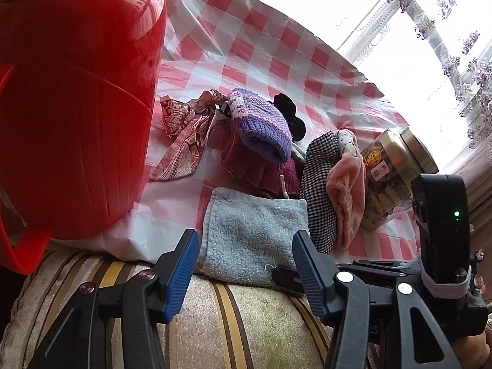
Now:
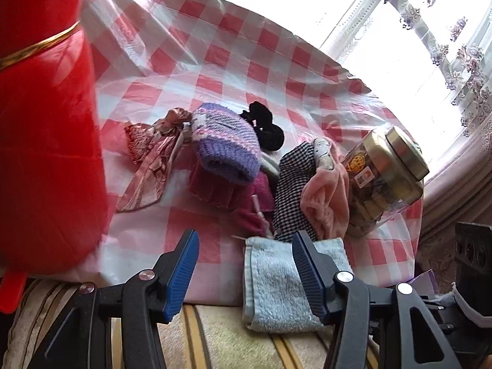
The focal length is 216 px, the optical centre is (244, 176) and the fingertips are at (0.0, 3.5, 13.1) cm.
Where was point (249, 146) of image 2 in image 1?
[284, 129]
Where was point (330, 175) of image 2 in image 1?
[354, 161]
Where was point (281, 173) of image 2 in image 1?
[308, 158]
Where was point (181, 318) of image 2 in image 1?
[211, 288]
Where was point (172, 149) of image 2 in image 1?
[208, 126]
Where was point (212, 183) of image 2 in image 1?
[245, 161]
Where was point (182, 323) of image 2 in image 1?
[213, 293]
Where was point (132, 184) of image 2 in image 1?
[167, 155]
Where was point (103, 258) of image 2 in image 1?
[134, 225]
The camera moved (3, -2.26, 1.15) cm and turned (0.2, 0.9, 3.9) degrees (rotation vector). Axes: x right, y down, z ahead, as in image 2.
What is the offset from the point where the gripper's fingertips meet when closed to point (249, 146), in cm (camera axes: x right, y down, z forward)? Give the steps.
In image 1: (284, 129)
Lens distortion: small
With the camera's turn undone = (284, 129) rotated by (-0.2, -0.9, -3.9) degrees = (277, 127)
Shift in x = 277 - 249 = 28 px
Pixels from centre = 277 - 244 = 33 px
Depth = (focal length · move right - pixels from centre · move ahead) / shift = (216 · 3 - 33 · 1.15) / 28 = (648 - 37.95) / 28 = 610.05 / 28 = 21.8 cm
Right of the camera = (x - centre x) · depth / focal length = (249 - 244) · 21.8 / 216 = 0.5 cm
Down from the camera = (y - centre y) · depth / focal length = (146 - 176) · 21.8 / 216 = -3.0 cm
From the fingertips = (right, down, depth) - fingertips = (0.5, -3.0, 21.8) - (0.0, 3.5, 13.1) = (0.5, -6.5, 8.7) cm
Would the fingertips close on that exact spot? no
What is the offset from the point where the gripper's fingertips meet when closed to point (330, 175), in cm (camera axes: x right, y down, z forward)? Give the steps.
In image 1: (354, 161)
Lens distortion: too large to triangulate
Depth by eye ≈ 20.8 cm
Right of the camera ≈ 8.7 cm
Down from the camera ≈ -0.1 cm
From the fingertips = (right, down, depth) - fingertips = (8.7, -0.1, 20.8) - (0.0, 3.5, 13.1) = (8.7, -3.6, 7.7) cm
Would the fingertips close on that exact spot? no
